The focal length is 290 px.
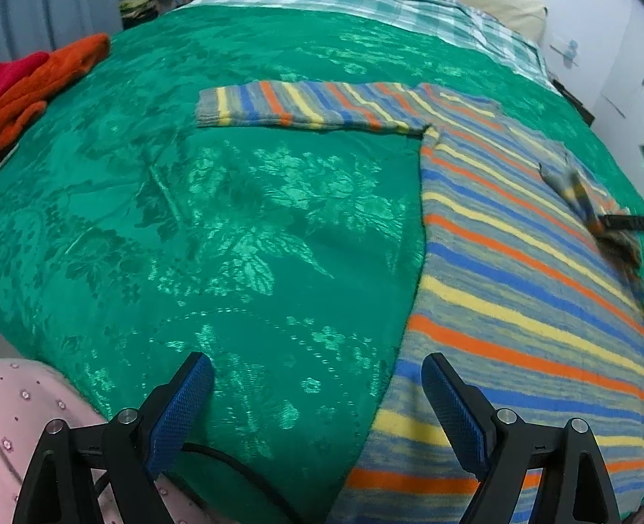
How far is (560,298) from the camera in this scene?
0.579 ft

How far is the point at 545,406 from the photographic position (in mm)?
129

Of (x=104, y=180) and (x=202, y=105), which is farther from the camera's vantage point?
(x=202, y=105)

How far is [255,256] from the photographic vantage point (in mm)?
165

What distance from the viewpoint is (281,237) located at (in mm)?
175

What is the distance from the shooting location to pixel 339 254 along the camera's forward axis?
0.17 meters

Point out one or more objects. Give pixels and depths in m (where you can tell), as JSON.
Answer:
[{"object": "small striped knit sweater", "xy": [520, 265], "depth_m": 0.187}, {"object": "green bedspread", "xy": [224, 228], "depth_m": 0.174}, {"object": "black cable", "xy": [262, 484]}]

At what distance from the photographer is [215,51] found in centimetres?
37.4

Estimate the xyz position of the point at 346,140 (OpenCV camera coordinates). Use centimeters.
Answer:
(2.2, -10.8, 24.0)

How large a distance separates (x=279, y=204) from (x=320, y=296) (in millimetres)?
72

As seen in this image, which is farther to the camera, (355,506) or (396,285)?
(396,285)

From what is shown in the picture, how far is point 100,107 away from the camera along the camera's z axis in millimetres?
264

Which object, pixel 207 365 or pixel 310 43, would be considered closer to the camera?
pixel 207 365

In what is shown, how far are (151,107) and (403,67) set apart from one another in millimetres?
393

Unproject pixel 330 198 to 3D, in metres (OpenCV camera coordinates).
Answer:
(0.006, -0.044, 0.197)

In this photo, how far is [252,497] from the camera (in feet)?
0.31

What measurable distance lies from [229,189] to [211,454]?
0.17 metres

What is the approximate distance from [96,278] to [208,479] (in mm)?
135
